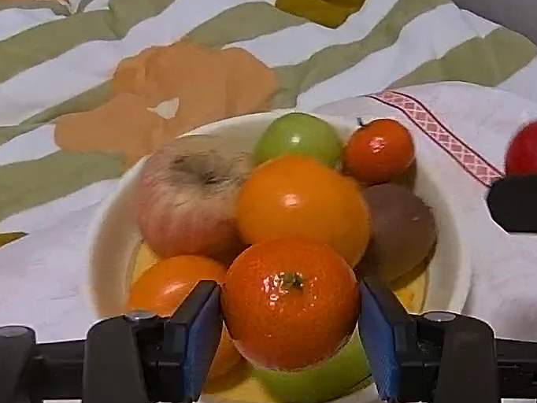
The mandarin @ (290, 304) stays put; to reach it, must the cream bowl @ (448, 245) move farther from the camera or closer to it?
closer
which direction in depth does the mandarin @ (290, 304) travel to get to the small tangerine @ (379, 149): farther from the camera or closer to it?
farther
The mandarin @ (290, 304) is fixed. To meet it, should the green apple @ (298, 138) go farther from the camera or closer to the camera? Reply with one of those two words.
closer
